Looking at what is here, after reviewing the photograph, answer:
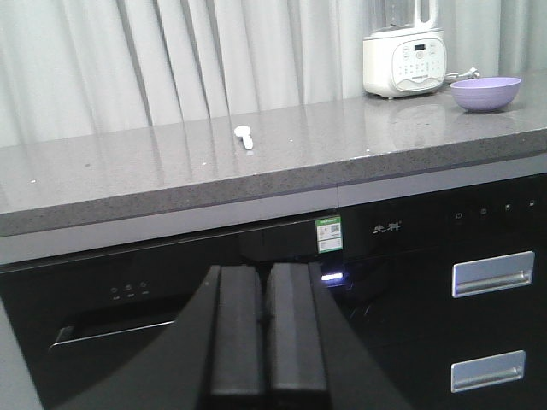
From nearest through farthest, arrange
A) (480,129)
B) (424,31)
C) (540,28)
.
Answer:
1. (480,129)
2. (424,31)
3. (540,28)

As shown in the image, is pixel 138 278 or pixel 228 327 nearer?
pixel 228 327

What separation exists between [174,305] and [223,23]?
2.714 feet

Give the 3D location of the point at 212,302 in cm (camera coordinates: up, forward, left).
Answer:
(-2.6, 9.7, 1.1)

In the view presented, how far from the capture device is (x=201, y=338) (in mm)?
83

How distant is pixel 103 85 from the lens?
4.117 feet

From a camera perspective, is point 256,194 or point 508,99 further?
point 508,99

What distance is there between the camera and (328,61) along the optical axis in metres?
1.296

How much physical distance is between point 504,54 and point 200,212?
117.6 cm

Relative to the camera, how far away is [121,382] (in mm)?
69

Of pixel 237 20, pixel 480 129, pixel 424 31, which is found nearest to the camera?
pixel 480 129

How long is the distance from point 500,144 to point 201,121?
805mm

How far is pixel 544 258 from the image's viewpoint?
83.3cm

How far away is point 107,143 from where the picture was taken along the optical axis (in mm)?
1127

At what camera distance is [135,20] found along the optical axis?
1200mm

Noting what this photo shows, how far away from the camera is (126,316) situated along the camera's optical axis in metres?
0.752

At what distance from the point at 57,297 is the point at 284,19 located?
94.1 centimetres

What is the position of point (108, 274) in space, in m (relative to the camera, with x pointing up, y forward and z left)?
(-0.147, 0.725, 0.260)

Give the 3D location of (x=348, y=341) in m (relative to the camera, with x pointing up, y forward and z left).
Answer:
(-0.030, 0.084, -0.017)

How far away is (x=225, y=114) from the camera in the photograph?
1.308 metres

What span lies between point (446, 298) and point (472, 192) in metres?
0.220

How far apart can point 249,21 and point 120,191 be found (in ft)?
2.509
